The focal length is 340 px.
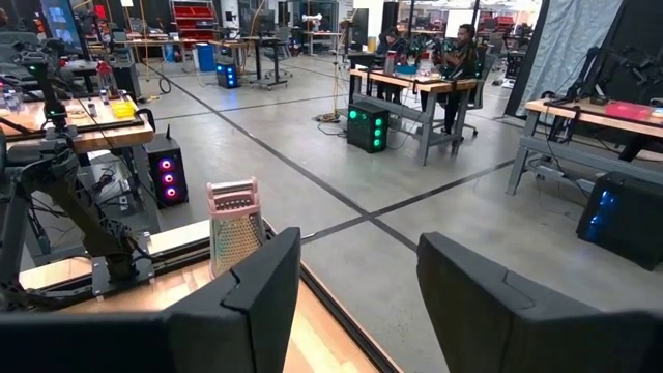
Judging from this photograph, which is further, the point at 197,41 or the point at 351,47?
the point at 197,41

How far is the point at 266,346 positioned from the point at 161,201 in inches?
111.75

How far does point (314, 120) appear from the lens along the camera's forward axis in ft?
15.790

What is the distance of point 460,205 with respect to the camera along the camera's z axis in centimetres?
288.7

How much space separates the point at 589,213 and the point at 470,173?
1.156m

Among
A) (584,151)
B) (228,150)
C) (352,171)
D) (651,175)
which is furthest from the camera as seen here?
(228,150)

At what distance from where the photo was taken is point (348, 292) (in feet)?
6.430

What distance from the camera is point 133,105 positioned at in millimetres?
2119

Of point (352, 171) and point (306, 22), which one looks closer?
point (352, 171)

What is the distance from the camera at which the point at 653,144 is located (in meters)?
2.376

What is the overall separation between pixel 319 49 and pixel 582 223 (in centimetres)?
593.5

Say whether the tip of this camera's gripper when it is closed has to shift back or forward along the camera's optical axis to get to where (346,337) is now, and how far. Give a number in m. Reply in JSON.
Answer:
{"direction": "forward", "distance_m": 0.569}

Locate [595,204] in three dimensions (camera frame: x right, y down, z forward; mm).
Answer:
(1897, 147, 2382)

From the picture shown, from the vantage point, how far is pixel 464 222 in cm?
266.1

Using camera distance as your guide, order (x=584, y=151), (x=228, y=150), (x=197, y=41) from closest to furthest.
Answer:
(x=584, y=151)
(x=228, y=150)
(x=197, y=41)

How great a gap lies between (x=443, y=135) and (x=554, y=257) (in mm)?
1824

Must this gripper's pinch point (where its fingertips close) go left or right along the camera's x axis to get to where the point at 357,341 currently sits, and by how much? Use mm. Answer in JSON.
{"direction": "right", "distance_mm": 46}

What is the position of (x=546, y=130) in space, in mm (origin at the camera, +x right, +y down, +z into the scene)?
(1913, -476, 2948)

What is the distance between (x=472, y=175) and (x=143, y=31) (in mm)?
5953

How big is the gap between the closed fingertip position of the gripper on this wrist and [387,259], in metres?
2.211

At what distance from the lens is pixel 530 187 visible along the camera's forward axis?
3204mm

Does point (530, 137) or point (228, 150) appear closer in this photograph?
point (530, 137)

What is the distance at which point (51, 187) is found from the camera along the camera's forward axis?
0.519 metres

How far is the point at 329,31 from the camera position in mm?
6789

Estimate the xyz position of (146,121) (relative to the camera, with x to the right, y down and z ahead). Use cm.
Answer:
(-104.5, -35.6, 191.5)

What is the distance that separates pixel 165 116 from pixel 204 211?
111.93 inches

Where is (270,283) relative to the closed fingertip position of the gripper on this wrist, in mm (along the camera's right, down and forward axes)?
(-23, 2, -40)
